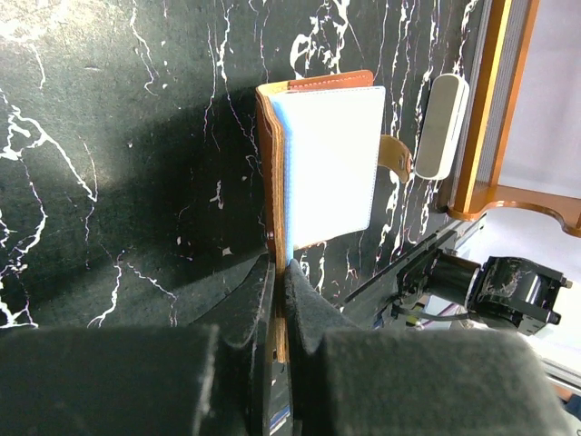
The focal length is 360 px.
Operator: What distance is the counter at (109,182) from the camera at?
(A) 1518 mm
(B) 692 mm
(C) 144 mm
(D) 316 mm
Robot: C
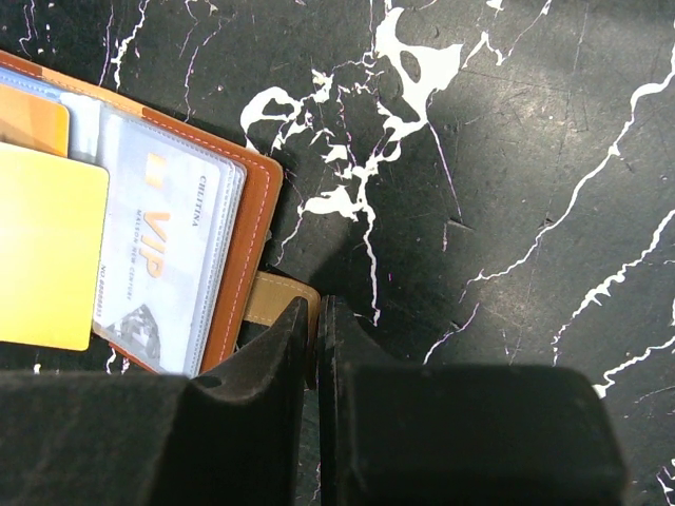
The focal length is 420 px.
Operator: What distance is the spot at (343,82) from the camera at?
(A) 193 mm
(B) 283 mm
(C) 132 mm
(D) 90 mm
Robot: C
